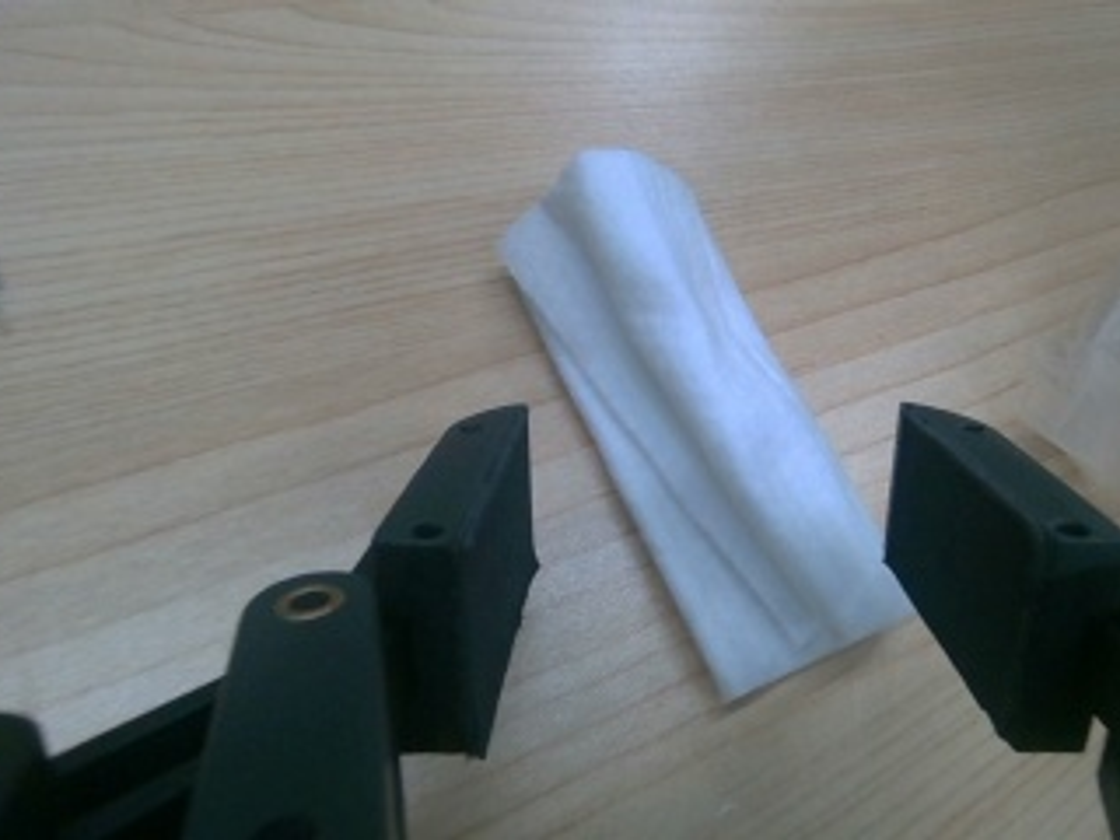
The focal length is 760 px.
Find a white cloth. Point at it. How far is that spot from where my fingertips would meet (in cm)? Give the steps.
Where the fingertips would meet: at (698, 470), depth ~ 11.4 cm
White cloth: at (761, 533), depth ~ 12.6 cm
Forward = object depth - fingertip depth = 12.6 - 11.4 = 1.2 cm
Right of the fingertips ~ 1.1 cm
Down from the fingertips ~ 1.1 cm
Distance = sqrt(forward**2 + right**2 + down**2) = sqrt(1.2**2 + 1.1**2 + 1.1**2) = 2.0 cm
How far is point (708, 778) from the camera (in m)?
0.116
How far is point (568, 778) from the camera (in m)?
0.113
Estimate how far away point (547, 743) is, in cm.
11.4
